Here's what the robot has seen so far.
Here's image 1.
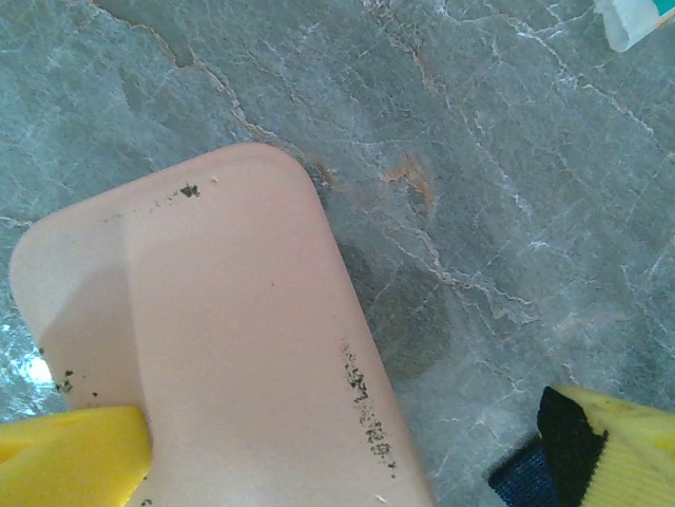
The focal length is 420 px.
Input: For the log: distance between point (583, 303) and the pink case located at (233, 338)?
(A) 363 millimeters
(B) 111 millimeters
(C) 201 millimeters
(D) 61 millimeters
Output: (B) 111 millimeters
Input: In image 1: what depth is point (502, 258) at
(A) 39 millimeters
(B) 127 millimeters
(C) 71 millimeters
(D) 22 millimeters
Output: (B) 127 millimeters
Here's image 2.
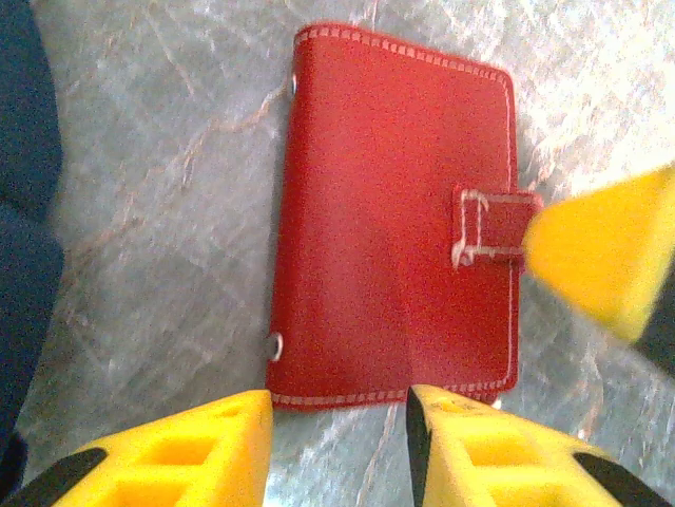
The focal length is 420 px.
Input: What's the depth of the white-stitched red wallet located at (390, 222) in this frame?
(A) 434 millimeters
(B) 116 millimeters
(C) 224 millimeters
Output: (B) 116 millimeters
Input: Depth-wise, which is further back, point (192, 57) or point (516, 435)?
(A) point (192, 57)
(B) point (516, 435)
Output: (A) point (192, 57)
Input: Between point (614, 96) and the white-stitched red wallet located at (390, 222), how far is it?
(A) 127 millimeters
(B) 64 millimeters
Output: (A) 127 millimeters
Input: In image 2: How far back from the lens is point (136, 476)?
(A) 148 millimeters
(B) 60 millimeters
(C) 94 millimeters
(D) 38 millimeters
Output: (B) 60 millimeters
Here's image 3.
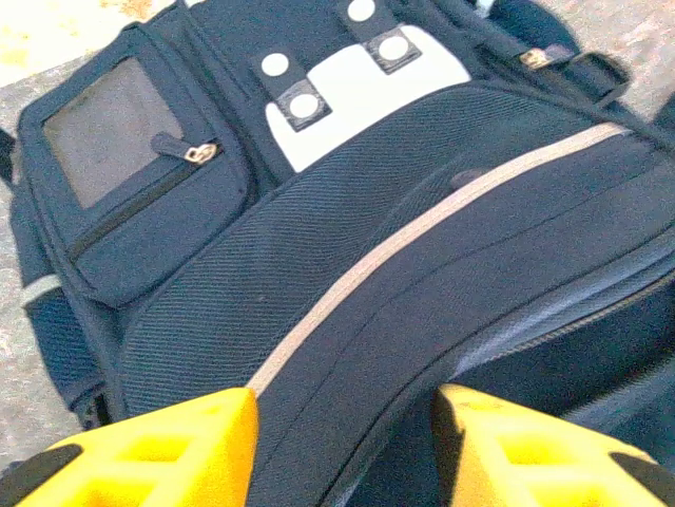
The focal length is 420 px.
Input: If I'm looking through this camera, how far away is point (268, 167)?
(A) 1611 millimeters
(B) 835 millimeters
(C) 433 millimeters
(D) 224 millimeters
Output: (D) 224 millimeters
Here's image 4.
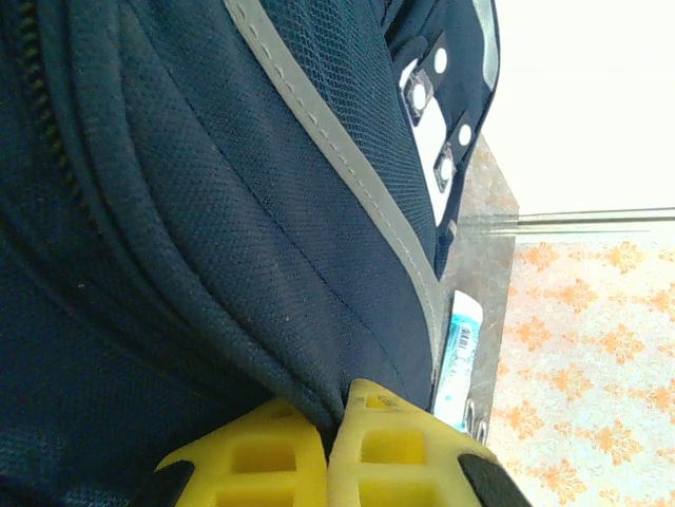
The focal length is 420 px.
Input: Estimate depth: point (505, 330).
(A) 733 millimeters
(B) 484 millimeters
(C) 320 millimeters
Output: (A) 733 millimeters
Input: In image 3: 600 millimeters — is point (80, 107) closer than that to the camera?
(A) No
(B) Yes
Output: (B) Yes
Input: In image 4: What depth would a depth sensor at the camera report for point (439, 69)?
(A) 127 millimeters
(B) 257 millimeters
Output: (B) 257 millimeters
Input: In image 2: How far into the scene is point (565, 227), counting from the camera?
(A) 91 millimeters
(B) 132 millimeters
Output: (A) 91 millimeters
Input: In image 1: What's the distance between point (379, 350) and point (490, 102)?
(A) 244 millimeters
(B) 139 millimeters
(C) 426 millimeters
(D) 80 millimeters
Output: (D) 80 millimeters
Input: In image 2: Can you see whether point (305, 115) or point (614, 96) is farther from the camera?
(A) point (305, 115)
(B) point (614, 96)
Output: (B) point (614, 96)
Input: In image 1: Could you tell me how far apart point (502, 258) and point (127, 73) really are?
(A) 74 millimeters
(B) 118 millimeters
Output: (B) 118 millimeters
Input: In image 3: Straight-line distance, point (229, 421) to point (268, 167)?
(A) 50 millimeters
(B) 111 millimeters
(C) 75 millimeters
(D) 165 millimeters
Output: (D) 165 millimeters
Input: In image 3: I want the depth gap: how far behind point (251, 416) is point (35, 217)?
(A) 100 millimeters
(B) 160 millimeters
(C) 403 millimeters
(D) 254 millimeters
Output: (B) 160 millimeters
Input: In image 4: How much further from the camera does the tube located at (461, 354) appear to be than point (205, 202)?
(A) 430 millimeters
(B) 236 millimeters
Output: (A) 430 millimeters
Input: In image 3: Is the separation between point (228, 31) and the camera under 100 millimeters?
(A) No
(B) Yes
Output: (A) No
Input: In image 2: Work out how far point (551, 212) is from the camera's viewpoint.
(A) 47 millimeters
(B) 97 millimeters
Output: (B) 97 millimeters
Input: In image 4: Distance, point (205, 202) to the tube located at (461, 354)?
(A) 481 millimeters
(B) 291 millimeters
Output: (A) 481 millimeters
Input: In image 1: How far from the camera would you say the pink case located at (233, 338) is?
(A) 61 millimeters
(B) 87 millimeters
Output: (B) 87 millimeters
